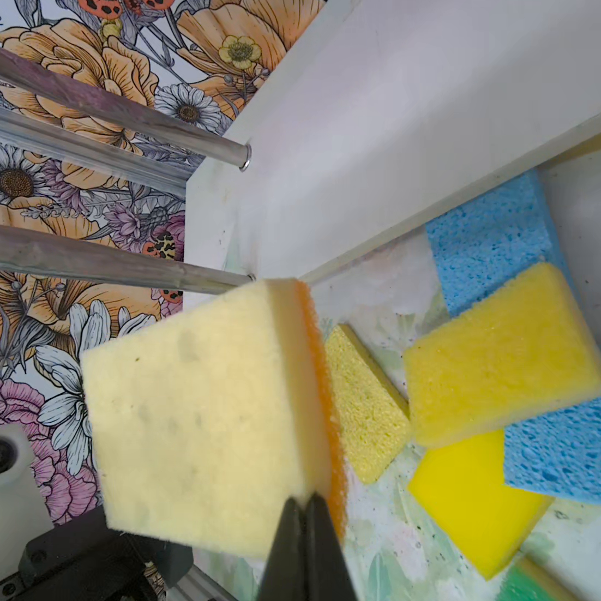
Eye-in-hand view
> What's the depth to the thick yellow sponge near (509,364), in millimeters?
about 203 mm
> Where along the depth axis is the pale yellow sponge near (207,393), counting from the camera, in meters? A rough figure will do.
about 0.11 m
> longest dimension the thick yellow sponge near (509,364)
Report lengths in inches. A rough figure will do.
about 5 in
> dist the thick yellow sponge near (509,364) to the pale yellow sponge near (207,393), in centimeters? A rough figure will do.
about 17 cm
